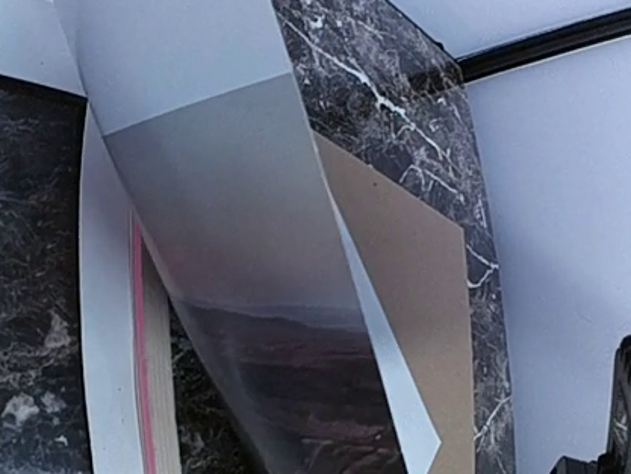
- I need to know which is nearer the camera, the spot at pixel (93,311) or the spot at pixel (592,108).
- The spot at pixel (93,311)
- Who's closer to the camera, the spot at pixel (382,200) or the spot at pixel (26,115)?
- The spot at pixel (26,115)
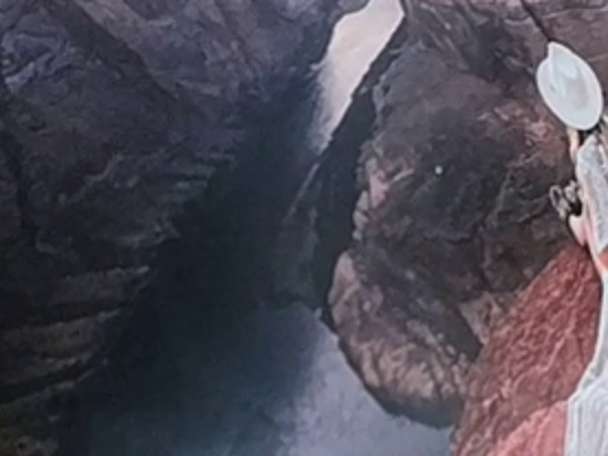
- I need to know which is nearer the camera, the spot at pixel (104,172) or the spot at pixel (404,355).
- The spot at pixel (104,172)
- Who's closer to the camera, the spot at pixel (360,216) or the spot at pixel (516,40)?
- The spot at pixel (360,216)
